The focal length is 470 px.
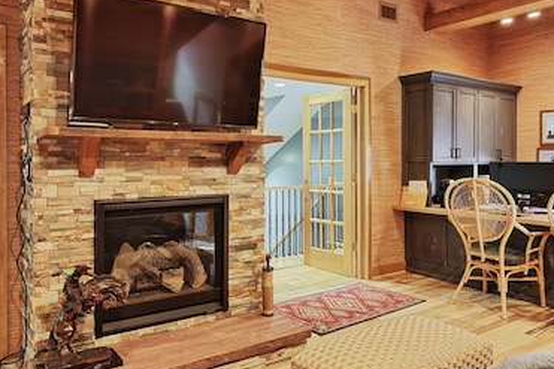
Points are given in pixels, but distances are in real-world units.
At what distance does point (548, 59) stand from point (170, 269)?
16.5 ft

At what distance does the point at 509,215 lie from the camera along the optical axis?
3761 millimetres

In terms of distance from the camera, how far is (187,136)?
2.77 meters

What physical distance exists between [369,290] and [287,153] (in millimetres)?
4649

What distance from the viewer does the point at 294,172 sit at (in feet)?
29.0

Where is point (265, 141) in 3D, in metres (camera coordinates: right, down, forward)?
(-0.09, -0.29, 3.12)

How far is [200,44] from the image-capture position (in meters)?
2.88

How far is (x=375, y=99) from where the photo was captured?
4904 mm

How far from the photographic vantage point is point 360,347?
80.6 inches

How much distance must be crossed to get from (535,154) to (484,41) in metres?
1.55

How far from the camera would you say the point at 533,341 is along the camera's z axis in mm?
3369

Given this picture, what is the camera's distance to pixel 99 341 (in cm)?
270

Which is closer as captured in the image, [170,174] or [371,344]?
[371,344]

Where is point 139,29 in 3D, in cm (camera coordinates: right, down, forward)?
(-80, -90, 264)

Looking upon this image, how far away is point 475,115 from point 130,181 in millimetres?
4075

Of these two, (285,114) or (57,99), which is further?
(285,114)

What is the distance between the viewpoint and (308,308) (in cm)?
397

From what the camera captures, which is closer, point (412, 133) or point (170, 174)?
point (170, 174)

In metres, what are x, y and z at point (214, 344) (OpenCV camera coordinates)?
(-0.37, 0.92, 2.72)

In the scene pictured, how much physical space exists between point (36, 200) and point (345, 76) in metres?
3.12

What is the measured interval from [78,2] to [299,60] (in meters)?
2.20

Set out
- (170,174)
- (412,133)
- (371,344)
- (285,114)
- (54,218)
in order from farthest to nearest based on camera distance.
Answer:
(285,114)
(412,133)
(170,174)
(54,218)
(371,344)

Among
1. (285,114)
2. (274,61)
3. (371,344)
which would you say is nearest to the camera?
(371,344)
